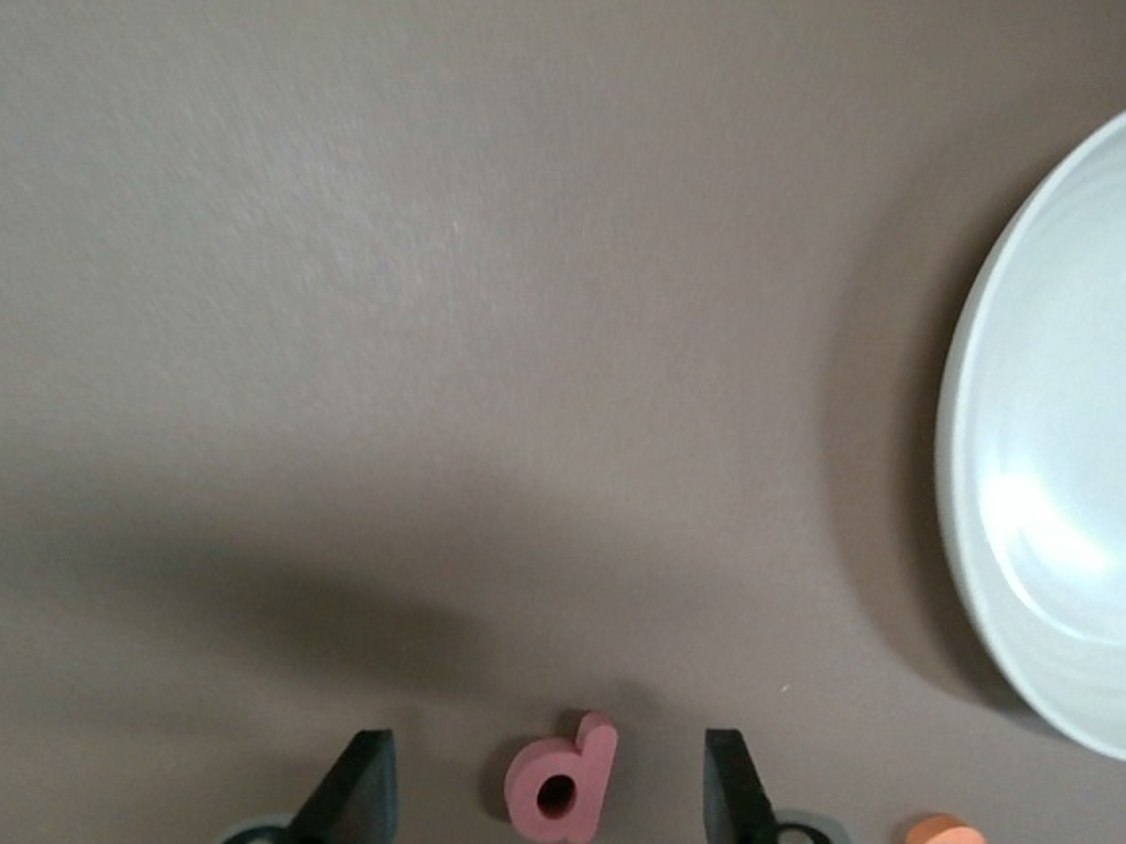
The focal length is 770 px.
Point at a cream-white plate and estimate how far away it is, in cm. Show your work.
Position in the image: (1077, 431)
Endpoints: (1078, 146), (1078, 740)
Apparent size = 740 − 146 = 594 px
Actual size ≈ 16.5 cm
Distance from the camera = focal length × actual size / apparent size = 770 × 16.5 / 594 = 21.4 cm
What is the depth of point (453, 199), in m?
0.177
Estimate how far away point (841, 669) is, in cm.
22.3
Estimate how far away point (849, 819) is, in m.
0.231
